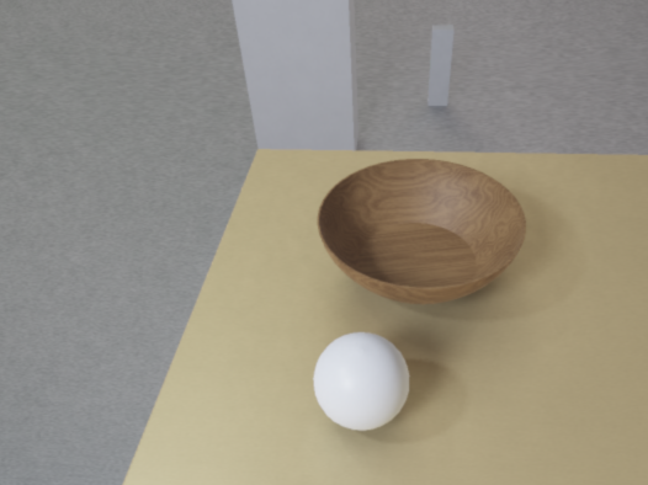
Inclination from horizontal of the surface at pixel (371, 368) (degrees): 24
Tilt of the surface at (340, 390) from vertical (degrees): 38
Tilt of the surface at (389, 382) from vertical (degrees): 40
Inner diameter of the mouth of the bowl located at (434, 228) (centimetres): 17.9
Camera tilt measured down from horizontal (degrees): 41
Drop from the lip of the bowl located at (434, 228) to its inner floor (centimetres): 5.4
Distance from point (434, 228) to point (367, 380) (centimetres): 23.7
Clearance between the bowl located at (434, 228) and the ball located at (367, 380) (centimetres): 4.3
